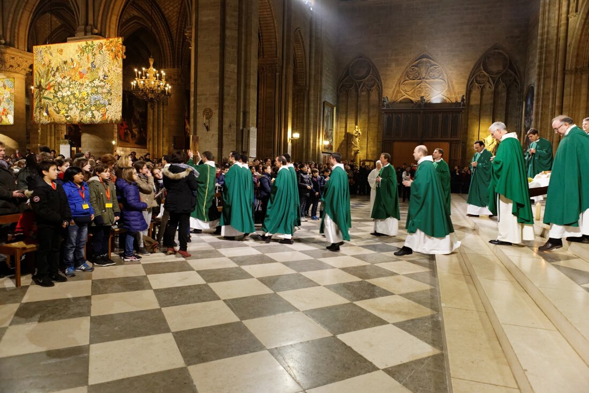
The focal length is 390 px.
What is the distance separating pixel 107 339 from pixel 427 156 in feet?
17.3

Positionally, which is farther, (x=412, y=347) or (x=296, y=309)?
(x=296, y=309)

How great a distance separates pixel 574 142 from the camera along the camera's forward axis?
16.6 ft

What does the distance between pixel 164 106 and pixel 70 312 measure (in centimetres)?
2072

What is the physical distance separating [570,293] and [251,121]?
38.4ft

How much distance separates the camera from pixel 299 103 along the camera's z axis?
74.6 feet

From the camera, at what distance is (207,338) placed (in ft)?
11.0

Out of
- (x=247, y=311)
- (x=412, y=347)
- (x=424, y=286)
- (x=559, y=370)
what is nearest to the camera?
(x=559, y=370)

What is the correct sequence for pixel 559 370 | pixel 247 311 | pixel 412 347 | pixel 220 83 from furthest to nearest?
pixel 220 83, pixel 247 311, pixel 412 347, pixel 559 370

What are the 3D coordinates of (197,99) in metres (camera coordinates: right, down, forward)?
(-3.28, -3.29, 13.38)

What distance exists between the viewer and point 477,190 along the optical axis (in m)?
9.66

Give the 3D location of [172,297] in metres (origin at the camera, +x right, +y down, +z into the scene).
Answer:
(-1.34, 1.11, 4.31)

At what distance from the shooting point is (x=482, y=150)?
31.8 feet

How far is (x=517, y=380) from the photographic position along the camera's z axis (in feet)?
8.84

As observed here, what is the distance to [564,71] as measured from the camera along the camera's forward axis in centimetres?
1427

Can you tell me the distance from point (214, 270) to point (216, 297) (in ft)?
3.74

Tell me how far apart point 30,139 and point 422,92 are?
81.4ft

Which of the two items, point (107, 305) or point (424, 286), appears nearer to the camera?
point (107, 305)

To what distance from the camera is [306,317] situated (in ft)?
12.7

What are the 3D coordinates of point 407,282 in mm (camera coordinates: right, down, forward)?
(1457, 1115, 5094)

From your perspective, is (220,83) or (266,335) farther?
(220,83)

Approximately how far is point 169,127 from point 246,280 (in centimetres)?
1760

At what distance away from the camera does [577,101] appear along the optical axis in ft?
46.3
